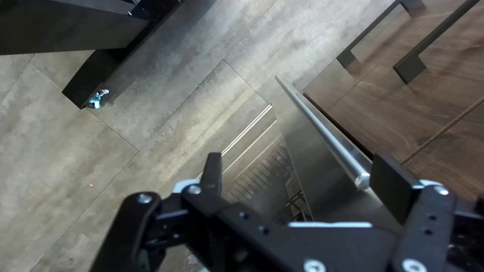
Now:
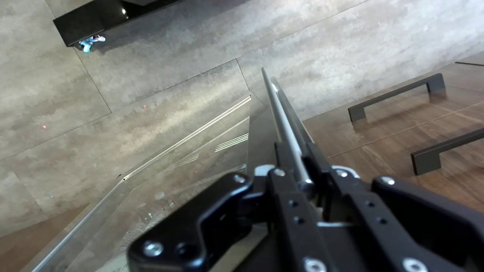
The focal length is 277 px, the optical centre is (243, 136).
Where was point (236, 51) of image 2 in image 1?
[221, 52]
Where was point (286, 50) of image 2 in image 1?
[263, 32]
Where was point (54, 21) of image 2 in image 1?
[63, 92]
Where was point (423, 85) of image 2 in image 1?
[398, 6]
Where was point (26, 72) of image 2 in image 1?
[59, 145]
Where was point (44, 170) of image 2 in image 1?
[105, 222]
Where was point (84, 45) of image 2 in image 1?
[94, 102]
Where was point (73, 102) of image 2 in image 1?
[105, 154]
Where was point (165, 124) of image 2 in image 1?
[186, 143]
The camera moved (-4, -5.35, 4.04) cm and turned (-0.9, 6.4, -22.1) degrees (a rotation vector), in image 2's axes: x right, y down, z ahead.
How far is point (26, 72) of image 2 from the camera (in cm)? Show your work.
In image 1: (59, 145)
Lens distortion: small
Without the rotation = (59, 145) rotated by (0.9, -6.4, 22.1) degrees = (23, 59)
Shift in y = 59 - 72 = -13 px
Pixels from centre = 59 - 136 = -77 px
Depth = (focal length × move down - pixels from centre × move ahead) / shift = (277 × (-5.35) - (-77) × 4.04) / (-13) = (-1481.95 - (-311.08)) / (-13) = -1170.87 / (-13) = 90.1 cm
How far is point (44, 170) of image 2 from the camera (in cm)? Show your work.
In image 1: (105, 222)
Lens distortion: small
Without the rotation = (105, 222) rotated by (0.9, -6.4, 22.1) degrees = (41, 155)
Shift in y = 155 - 170 = -15 px
Pixels from centre = 155 - 136 = 19 px
Depth = (focal length × move down - pixels from centre × move ahead) / shift = (277 × (-5.35) - 19 × 4.04) / (-15) = (-1481.95 - 76.76) / (-15) = -1558.71 / (-15) = 103.9 cm
